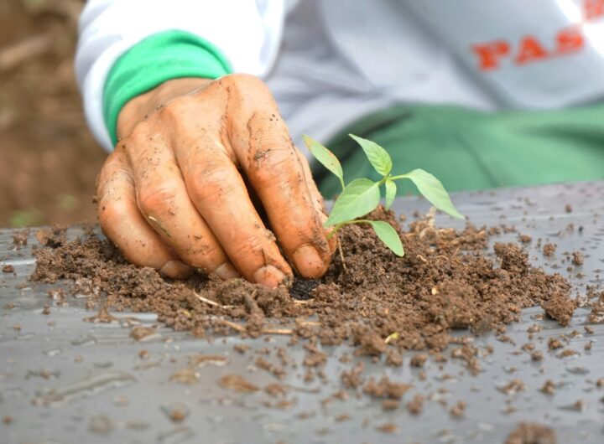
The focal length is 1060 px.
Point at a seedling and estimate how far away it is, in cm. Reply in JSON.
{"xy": [371, 191], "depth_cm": 41.1}
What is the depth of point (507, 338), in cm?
38.6
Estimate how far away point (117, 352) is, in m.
0.37
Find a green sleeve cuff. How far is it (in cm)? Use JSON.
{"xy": [158, 69], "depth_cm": 54.9}
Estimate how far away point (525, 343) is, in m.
0.38
